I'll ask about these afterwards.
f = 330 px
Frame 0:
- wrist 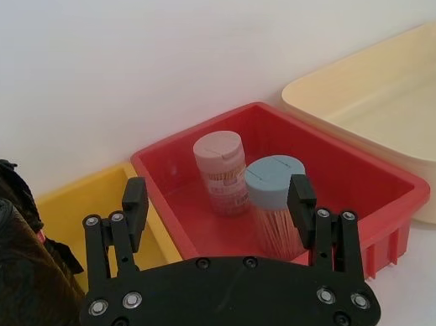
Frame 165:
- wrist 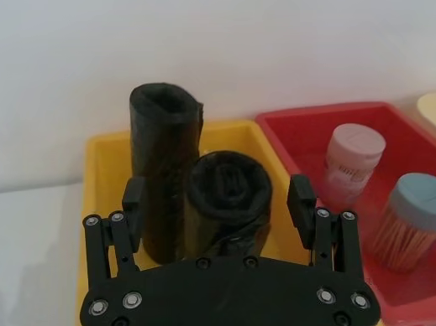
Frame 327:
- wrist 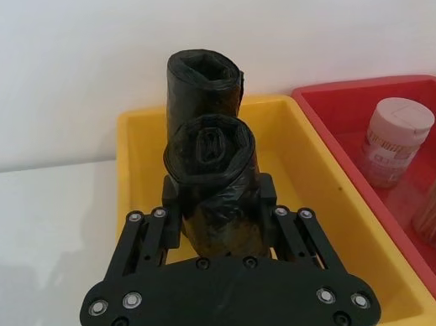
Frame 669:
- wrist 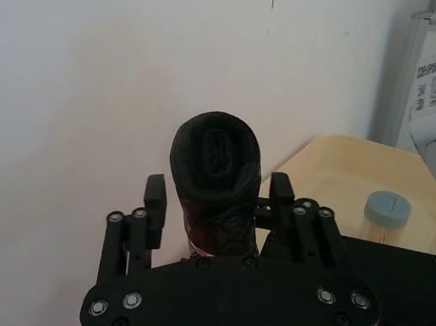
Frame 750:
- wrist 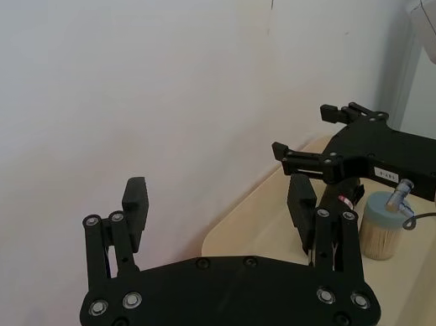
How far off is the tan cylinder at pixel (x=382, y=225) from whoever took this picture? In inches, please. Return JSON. {"value_in": 16.6}
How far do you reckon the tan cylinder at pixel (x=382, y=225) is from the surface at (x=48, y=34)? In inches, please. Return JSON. {"value_in": 16.3}
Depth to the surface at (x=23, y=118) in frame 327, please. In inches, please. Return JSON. {"value_in": 13.6}
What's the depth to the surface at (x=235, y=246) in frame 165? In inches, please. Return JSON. {"value_in": 6.4}
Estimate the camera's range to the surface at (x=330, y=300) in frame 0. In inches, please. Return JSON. {"value_in": 4.1}
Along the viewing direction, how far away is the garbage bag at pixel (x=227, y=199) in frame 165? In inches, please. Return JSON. {"value_in": 5.9}
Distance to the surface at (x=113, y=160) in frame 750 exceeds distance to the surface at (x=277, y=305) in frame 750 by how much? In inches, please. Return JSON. {"value_in": 7.3}
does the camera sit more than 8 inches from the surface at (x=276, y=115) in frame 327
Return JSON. {"value": true}
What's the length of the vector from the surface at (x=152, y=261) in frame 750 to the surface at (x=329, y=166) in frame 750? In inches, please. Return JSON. {"value_in": 8.5}
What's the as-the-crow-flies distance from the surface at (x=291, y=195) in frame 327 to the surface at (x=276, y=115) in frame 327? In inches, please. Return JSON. {"value_in": 3.6}
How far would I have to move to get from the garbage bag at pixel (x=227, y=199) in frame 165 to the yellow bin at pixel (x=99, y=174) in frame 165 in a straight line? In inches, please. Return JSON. {"value_in": 8.8}
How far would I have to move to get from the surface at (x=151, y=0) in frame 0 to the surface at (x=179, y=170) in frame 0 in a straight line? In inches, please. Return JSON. {"value_in": 8.1}
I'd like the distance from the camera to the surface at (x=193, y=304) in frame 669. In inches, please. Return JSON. {"value_in": 3.7}
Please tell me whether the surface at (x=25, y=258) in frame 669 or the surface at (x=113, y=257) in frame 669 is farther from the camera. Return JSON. {"value": "surface at (x=25, y=258) in frame 669"}
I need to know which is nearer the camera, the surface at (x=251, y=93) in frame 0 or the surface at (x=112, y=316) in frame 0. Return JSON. {"value": "surface at (x=112, y=316) in frame 0"}
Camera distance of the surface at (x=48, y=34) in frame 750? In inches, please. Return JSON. {"value_in": 8.0}
